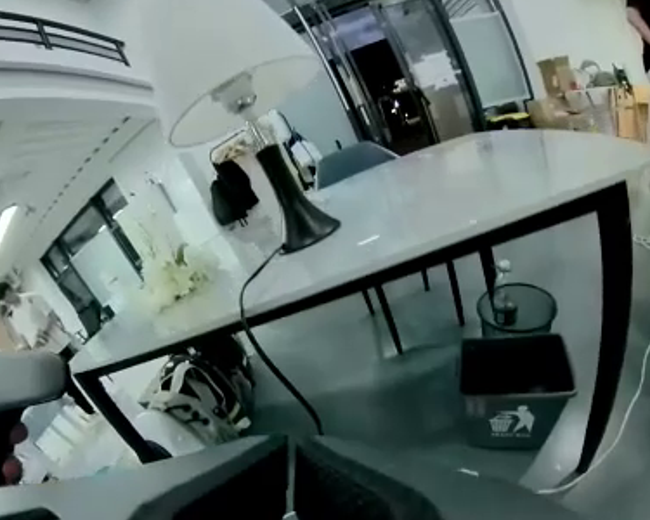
Give me the depth of the point at (307, 255).
Close to 0.31m.

Depth order question: does the point at (92, 279) come after the point at (125, 172) going away from the camera?
Yes.

the point at (70, 224) vs the point at (231, 170), which is further away
The point at (70, 224) is deeper.

Guess how far the point at (243, 210) is from the lens.
Roughly 3.16m.

How far apart are the point at (92, 279) and the point at (243, 210) in real space, point to point?
Close to 3.52m.

please estimate depth for the point at (357, 163)
Close to 1.22m.

